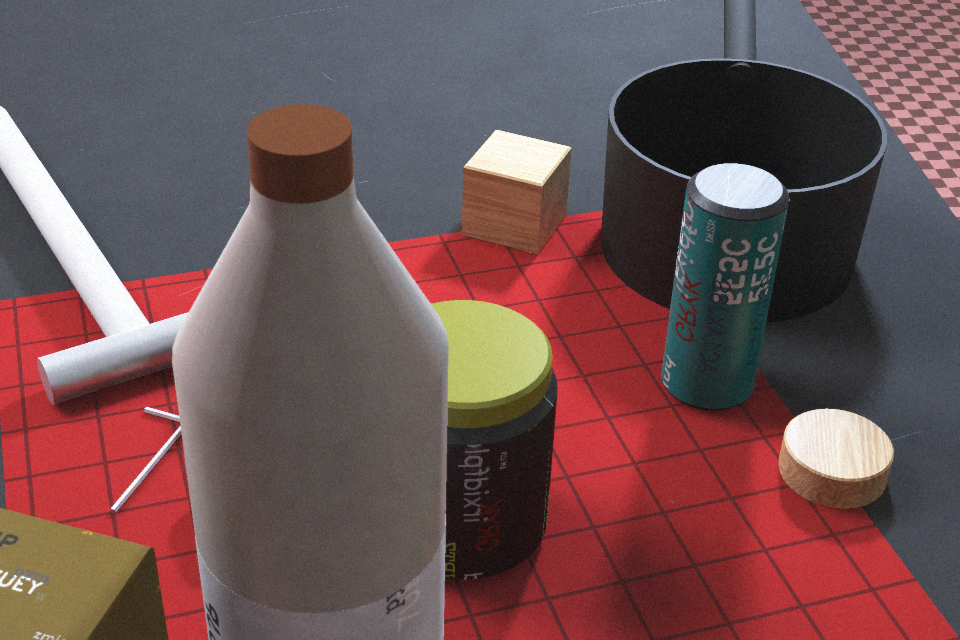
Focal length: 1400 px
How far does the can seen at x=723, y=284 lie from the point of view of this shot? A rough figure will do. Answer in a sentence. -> The z-distance from the camera to the can seen at x=723, y=284 is 73 centimetres.
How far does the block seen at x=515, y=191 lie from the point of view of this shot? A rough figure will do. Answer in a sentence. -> The z-distance from the camera to the block seen at x=515, y=191 is 89 centimetres.
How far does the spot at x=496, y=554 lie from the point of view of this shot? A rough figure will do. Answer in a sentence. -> The z-distance from the camera to the spot at x=496, y=554 is 67 centimetres.
